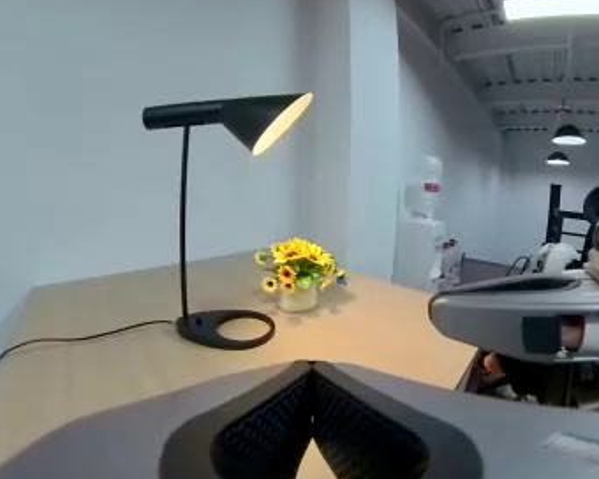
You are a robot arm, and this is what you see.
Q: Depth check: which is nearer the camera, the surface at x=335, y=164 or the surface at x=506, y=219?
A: The surface at x=335, y=164
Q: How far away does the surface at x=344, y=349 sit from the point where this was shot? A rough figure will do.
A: 48 centimeters
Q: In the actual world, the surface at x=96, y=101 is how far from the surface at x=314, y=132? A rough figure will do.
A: 101 centimeters
